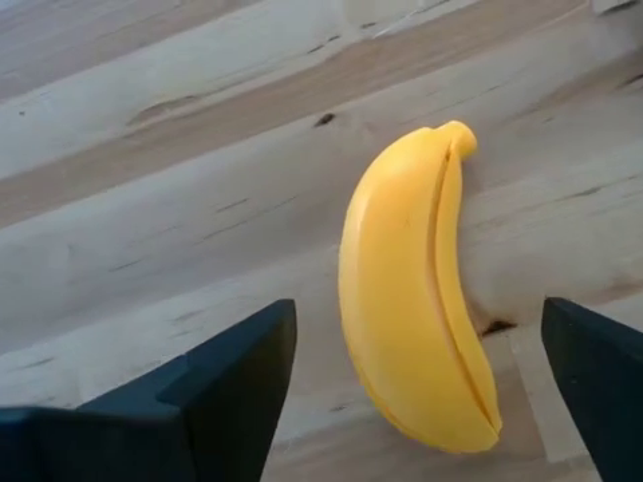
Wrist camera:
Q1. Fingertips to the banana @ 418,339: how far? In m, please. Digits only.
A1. 0.016

